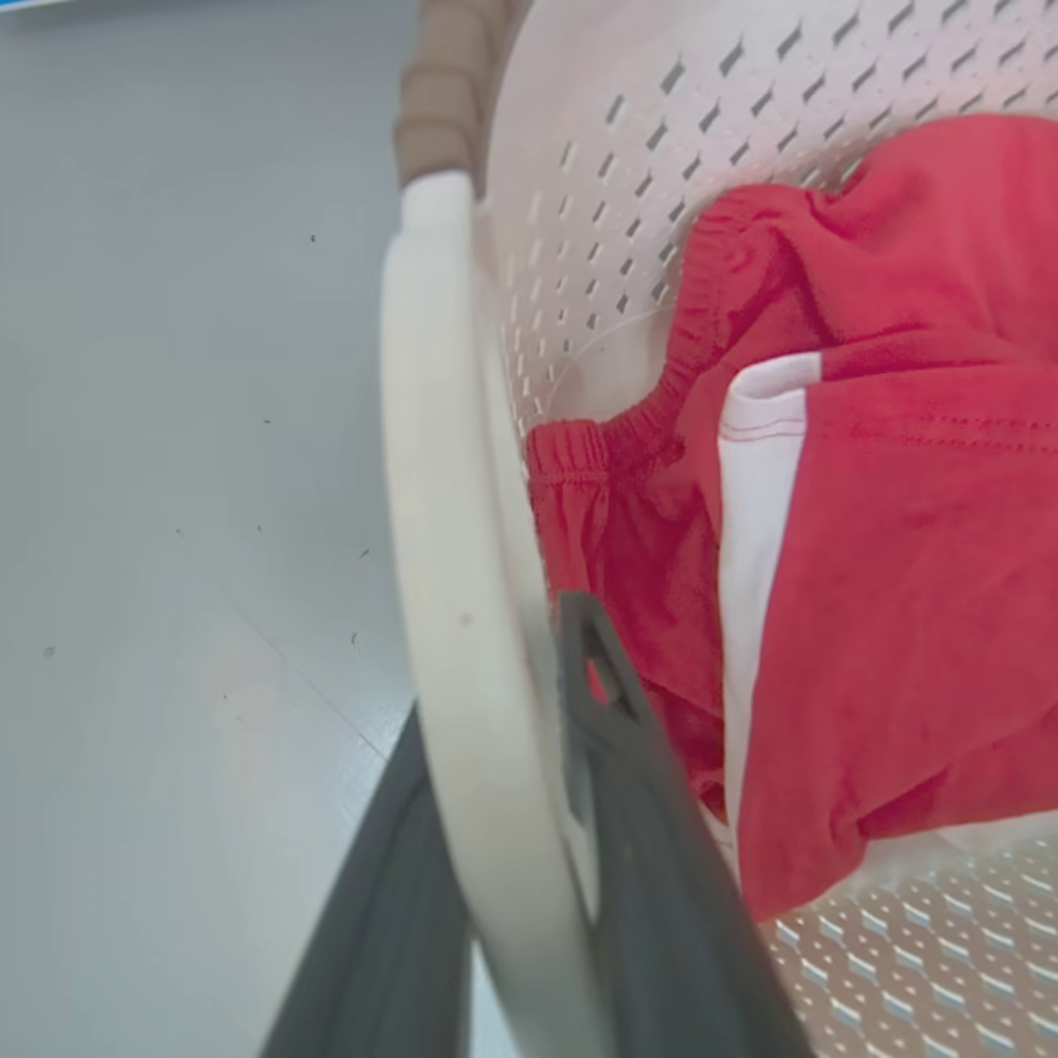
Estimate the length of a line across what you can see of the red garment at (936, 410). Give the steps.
Actual size ≈ 15.2 cm
Edges: (871, 153), (1038, 809)
Size in the image = √((1038 - 871)² + (809 - 153)²) = 677 px
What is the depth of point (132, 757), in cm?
20.7
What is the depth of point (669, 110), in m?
0.138
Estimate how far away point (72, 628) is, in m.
0.207
